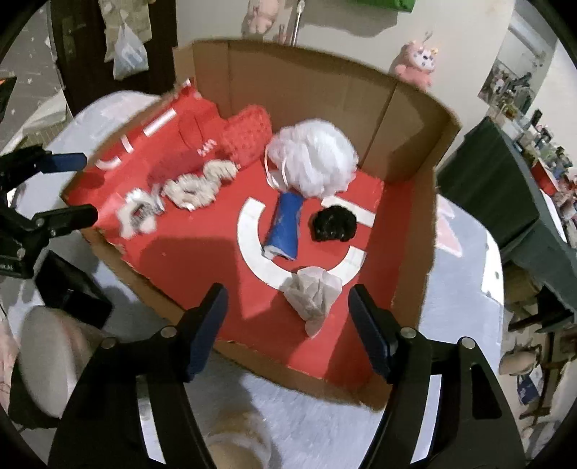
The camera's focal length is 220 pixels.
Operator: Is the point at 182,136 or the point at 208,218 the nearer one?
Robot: the point at 208,218
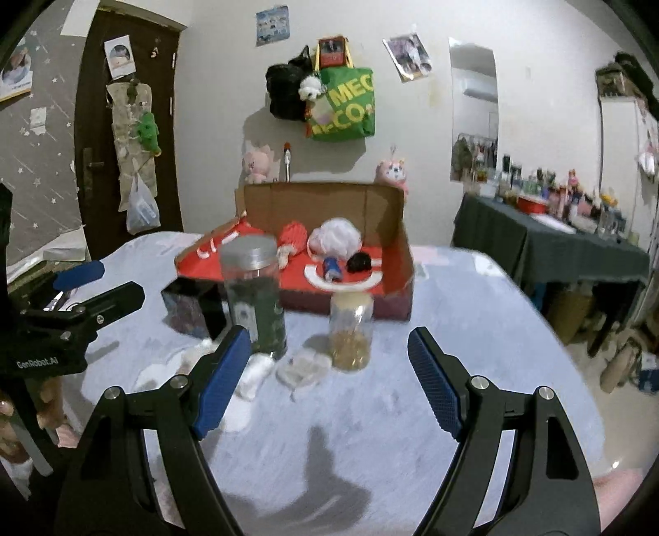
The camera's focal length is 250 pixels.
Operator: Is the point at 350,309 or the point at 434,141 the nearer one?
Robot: the point at 350,309
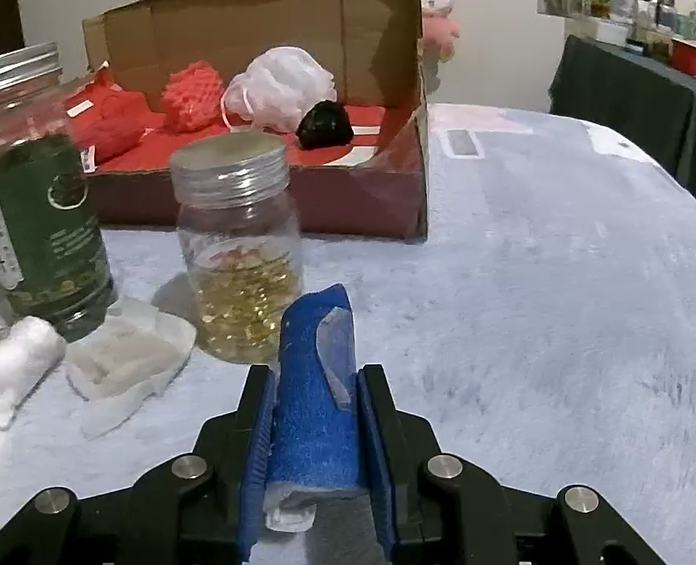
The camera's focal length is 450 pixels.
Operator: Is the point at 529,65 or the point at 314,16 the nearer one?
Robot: the point at 314,16
